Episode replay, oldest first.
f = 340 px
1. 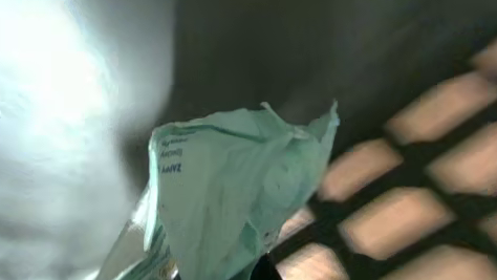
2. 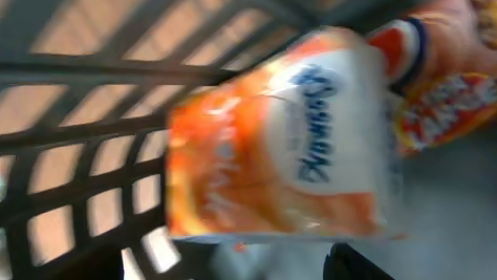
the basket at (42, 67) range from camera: 70 millimetres
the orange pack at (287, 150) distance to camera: 89 millimetres
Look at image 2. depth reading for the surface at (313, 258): 158 millimetres
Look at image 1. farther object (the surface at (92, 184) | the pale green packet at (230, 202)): the surface at (92, 184)
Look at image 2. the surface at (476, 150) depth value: 123 millimetres
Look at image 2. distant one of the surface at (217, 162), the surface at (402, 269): the surface at (402, 269)
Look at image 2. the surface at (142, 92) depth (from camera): 103 millimetres
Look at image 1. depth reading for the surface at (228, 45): 117 millimetres
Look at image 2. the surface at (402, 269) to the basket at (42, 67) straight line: 144 millimetres
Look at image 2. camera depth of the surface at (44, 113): 85 millimetres
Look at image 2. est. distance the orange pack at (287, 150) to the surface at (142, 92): 49 millimetres
